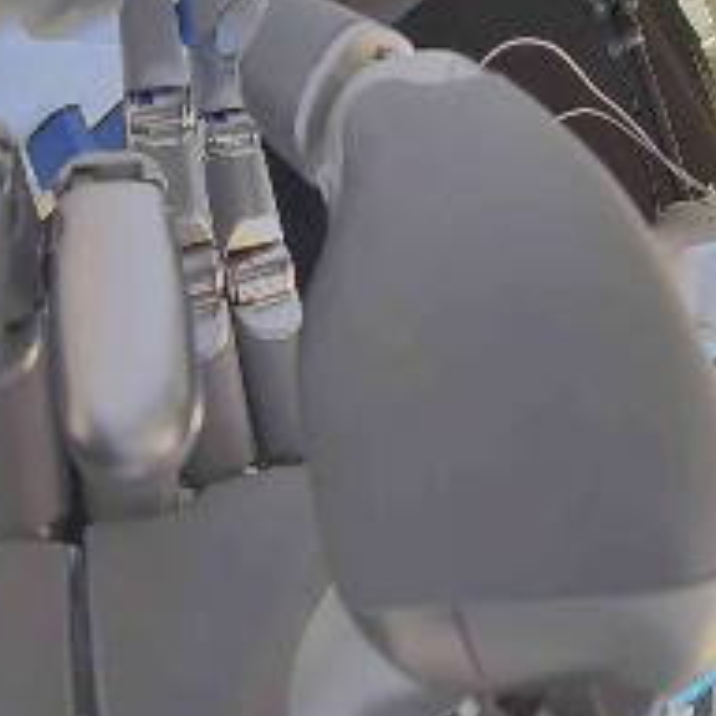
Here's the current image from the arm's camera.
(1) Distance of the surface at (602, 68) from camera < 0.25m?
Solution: no
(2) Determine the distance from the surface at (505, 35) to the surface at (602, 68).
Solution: 150mm
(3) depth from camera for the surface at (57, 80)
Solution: 130mm
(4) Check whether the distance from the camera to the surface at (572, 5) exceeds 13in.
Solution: yes
